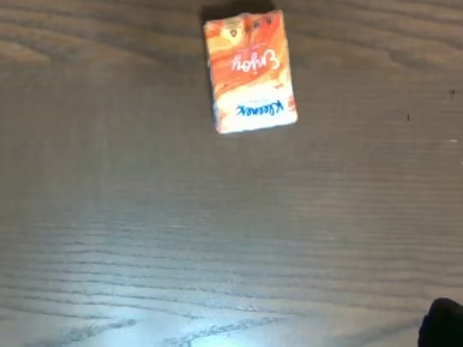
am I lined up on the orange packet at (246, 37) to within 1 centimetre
No
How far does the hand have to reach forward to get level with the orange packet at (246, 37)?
23.0 centimetres
